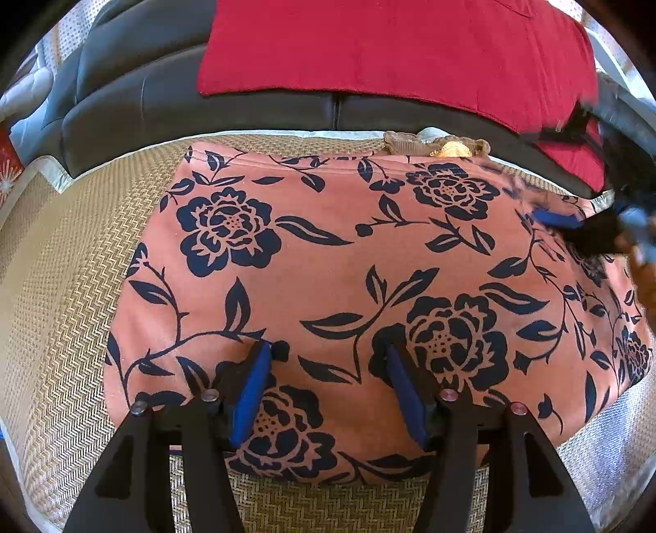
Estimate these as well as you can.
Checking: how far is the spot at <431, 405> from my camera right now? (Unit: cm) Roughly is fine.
7

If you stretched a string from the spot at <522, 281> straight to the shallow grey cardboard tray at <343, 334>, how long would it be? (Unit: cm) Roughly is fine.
Not in view.

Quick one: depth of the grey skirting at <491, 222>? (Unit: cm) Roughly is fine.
Not found.

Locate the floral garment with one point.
<328, 254>

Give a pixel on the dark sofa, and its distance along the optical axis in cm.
<163, 106>, 29 cm

